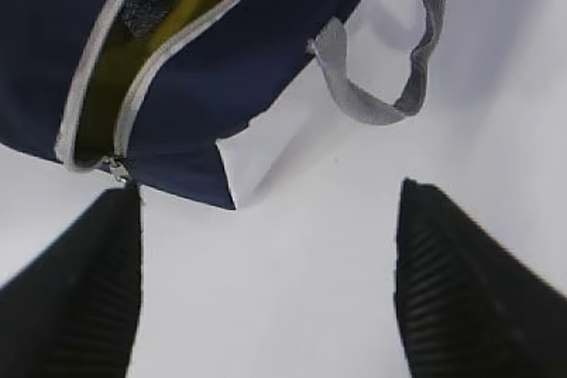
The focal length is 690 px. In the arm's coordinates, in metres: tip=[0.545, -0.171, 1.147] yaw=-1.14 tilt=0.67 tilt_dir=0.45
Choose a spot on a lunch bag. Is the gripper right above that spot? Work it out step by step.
Lunch bag: pixel (61, 2)
Spot straight below the gripper: (268, 253)
Error right in the picture ≈ -0.085 m
Error up in the picture ≈ 0.102 m
Picture right, in the arm's axes = (cos(yaw), sin(yaw)) = (cos(-1.14), sin(-1.14)) = (0.418, -0.909)
Picture up, in the arm's axes = (-sin(yaw), cos(yaw)) = (0.909, 0.418)
Move = error right · picture right + error up · picture up = -0.085 · (0.418, -0.909) + 0.102 · (0.909, 0.418) = (0.057, 0.120) m
New position = tip + move = (0.545, -0.171) + (0.057, 0.120) = (0.602, -0.051) m
Distance to move = √(0.057² + 0.120²) = 0.133 m
Lined up (within 0.02 m)? 0.133 ≥ 0.02, so no
